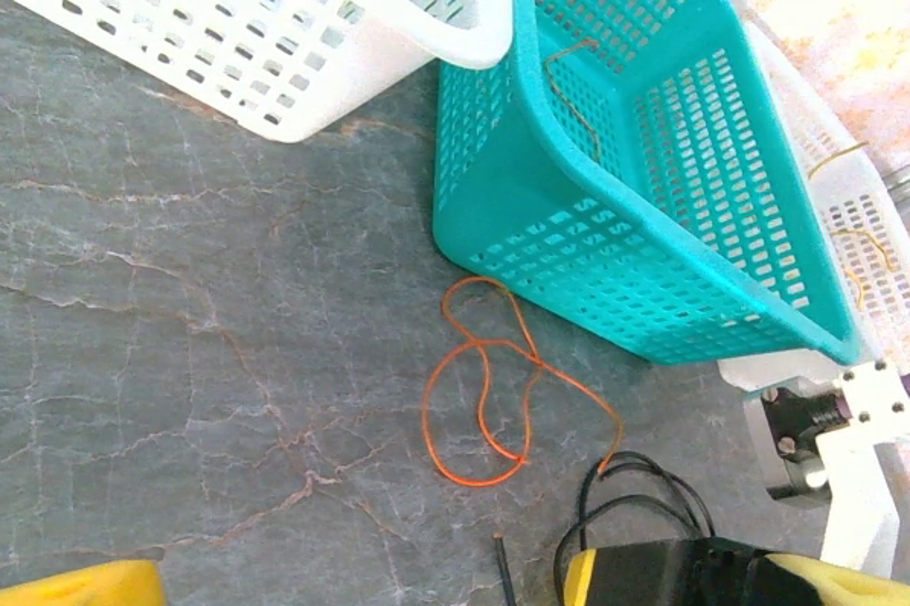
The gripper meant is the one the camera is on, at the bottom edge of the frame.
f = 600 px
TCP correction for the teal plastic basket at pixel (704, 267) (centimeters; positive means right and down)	(10.1, -0.3)
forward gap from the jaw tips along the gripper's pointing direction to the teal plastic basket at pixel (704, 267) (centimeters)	16.6
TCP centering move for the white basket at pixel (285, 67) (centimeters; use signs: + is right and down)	(-6.1, -7.6)
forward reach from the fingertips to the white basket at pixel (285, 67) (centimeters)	16.8
